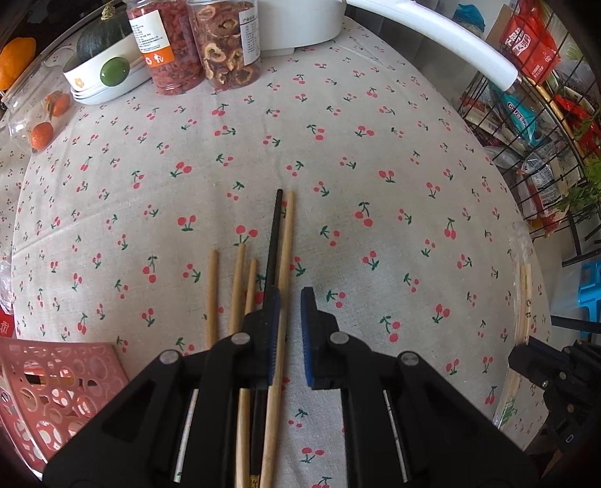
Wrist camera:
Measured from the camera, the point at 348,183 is 15.7cm away.
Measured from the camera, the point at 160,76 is 15.9cm away.
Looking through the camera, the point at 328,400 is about 11.1cm away.
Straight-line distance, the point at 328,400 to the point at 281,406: 2.8cm.
